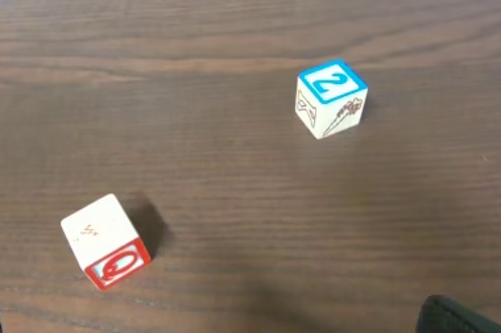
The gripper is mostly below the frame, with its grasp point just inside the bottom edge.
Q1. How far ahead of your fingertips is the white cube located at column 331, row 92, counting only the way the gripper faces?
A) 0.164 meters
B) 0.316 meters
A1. A) 0.164 meters

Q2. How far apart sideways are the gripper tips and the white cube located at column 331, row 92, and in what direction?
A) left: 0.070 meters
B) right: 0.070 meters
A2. B) right: 0.070 meters

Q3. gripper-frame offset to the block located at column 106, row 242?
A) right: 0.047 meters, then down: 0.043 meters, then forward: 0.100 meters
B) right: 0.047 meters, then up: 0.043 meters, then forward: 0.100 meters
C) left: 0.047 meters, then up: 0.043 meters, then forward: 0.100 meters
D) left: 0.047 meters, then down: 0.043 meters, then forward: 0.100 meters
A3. D) left: 0.047 meters, then down: 0.043 meters, then forward: 0.100 meters

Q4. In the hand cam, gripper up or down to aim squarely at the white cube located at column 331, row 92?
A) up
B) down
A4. A) up

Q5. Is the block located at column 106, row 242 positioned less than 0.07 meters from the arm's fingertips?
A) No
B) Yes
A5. A) No

